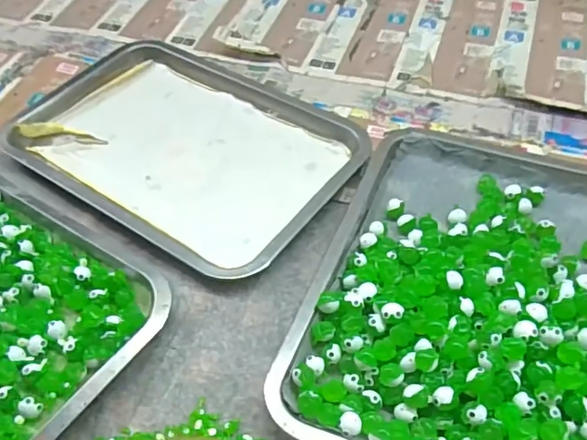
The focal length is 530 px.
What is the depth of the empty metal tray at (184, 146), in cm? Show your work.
Edge pixels: (1, 135), (369, 153)
Actual span ≈ 34.8 cm
Span in pixels = sqrt((369 - 1)^2 + (153 - 135)^2) = 368 px
Depth = focal length * actual span / span in pixels = 530 * 34.8 / 368 = 50.1 cm
